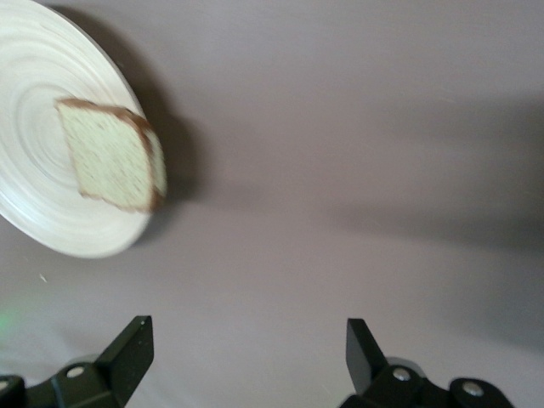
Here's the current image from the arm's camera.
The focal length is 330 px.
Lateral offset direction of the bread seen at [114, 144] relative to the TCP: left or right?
left
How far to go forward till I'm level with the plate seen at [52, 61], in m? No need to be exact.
0.22 meters
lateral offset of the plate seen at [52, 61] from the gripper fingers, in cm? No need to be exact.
23 centimeters left
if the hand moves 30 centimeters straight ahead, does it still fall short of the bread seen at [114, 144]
no
